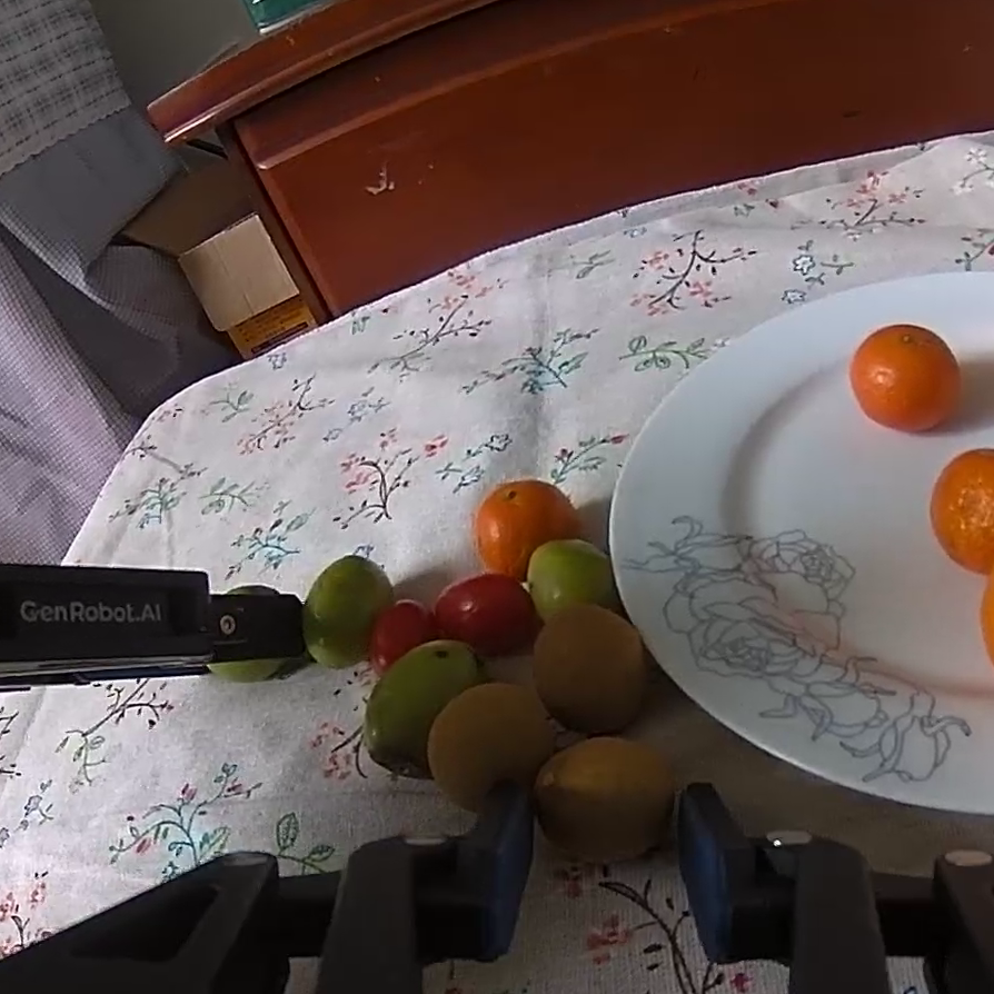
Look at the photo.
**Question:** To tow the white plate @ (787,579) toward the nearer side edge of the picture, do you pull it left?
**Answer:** No.

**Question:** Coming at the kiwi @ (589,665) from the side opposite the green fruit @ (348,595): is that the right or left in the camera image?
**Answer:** Right.

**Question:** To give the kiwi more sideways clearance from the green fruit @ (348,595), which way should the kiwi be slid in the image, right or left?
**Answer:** Right.

